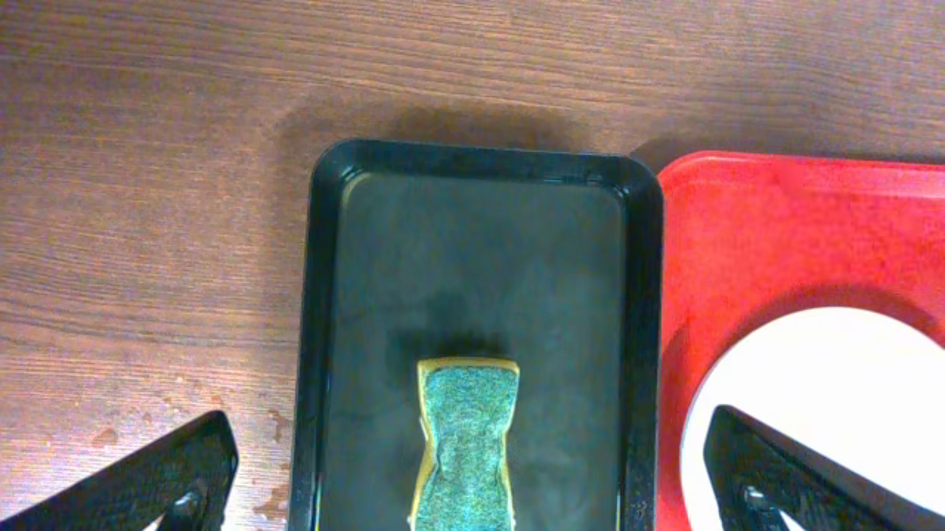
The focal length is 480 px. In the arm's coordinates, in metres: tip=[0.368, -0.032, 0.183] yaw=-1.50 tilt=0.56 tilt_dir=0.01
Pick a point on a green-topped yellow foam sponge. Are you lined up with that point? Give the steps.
Green-topped yellow foam sponge: at (467, 384)
Spot straight below the gripper: (458, 359)
Error right in the picture ≈ 0.005 m
Error up in the picture ≈ -0.012 m
Picture right, in the arm's axes = (cos(yaw), sin(yaw)) = (cos(-1.50), sin(-1.50)) = (0.071, -0.997)
Picture up, in the arm's axes = (-sin(yaw), cos(yaw)) = (0.997, 0.071)
Move = error right × picture right + error up × picture up = 0.005 × (0.071, -0.997) + (-0.012) × (0.997, 0.071) = (-0.012, -0.006) m
Goal = tip + move = (0.368, -0.032) + (-0.012, -0.006) = (0.356, -0.038) m
Length of the move = √((-0.012)² + (-0.006)²) = 0.013 m
Lined up (within 0.02 m)? 0.013 < 0.02, so yes
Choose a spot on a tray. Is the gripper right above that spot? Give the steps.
Tray: at (483, 248)
Spot straight below the gripper: (458, 359)
Error right in the picture ≈ 0.015 m
Error up in the picture ≈ 0.064 m
Picture right, in the arm's axes = (cos(yaw), sin(yaw)) = (cos(-1.50), sin(-1.50)) = (0.071, -0.997)
Picture up, in the arm's axes = (-sin(yaw), cos(yaw)) = (0.997, 0.071)
Move = error right × picture right + error up × picture up = 0.015 × (0.071, -0.997) + 0.064 × (0.997, 0.071) = (0.065, -0.010) m
Goal = tip + move = (0.368, -0.032) + (0.065, -0.010) = (0.433, -0.042) m
Length of the move = √(0.065² + (-0.010)²) = 0.066 m
Lined up (within 0.02 m)? 0.066 ≥ 0.02, so no
